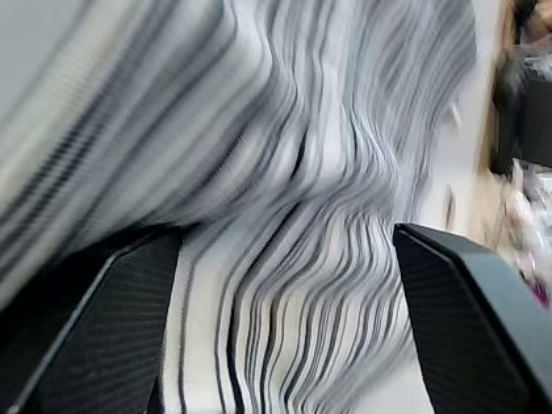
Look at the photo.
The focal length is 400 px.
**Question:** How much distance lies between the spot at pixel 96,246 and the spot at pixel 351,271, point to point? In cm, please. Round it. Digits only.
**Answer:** 11

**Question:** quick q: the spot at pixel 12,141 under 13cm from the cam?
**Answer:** yes

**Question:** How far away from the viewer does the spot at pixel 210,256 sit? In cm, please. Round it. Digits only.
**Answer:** 10

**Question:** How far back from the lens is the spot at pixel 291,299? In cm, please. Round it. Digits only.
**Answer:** 14

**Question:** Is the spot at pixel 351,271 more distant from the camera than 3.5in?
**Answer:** yes

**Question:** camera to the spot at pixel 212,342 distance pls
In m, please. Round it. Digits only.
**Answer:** 0.11

